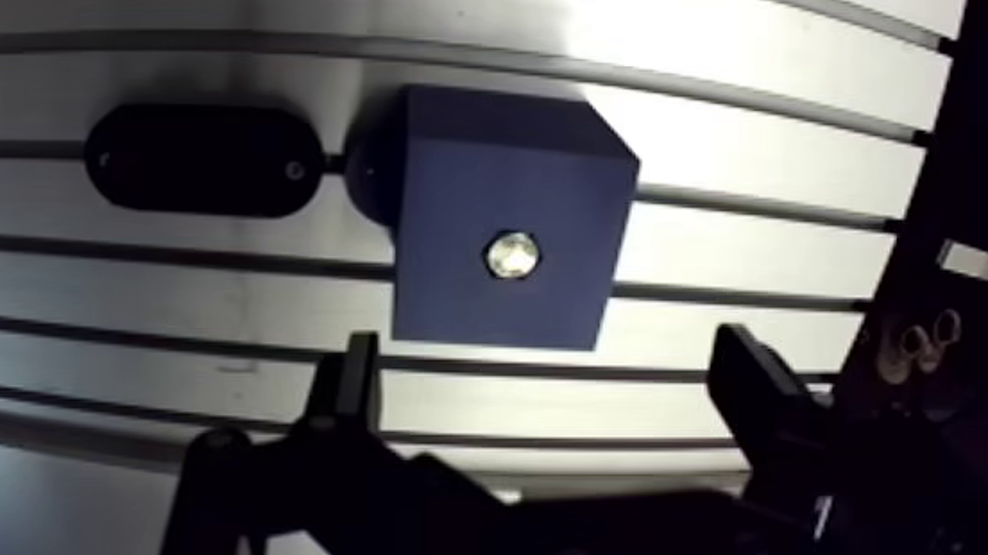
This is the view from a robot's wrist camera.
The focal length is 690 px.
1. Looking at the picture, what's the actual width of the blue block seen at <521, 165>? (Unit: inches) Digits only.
2.8
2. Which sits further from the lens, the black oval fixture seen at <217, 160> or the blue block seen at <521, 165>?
black oval fixture
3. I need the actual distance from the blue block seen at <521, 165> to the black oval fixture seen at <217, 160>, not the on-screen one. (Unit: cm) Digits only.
12.9
